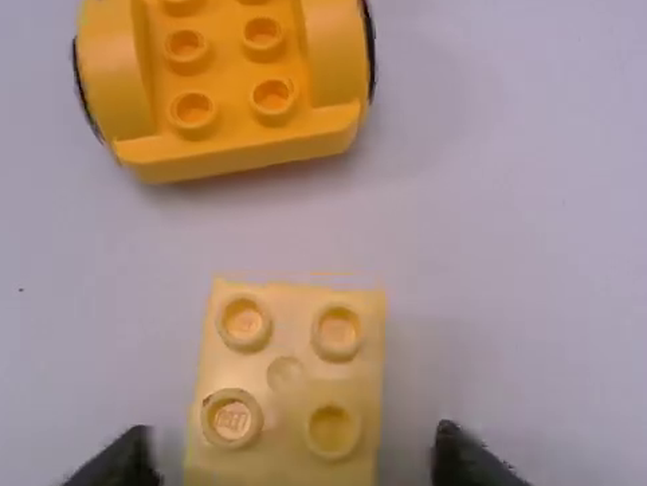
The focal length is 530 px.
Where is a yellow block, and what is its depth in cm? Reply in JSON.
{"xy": [283, 431], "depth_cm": 8.6}
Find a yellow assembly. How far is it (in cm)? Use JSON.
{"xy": [224, 46], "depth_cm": 11.1}
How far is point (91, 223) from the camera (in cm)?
12.2
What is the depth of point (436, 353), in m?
0.109
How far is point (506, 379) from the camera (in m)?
0.107
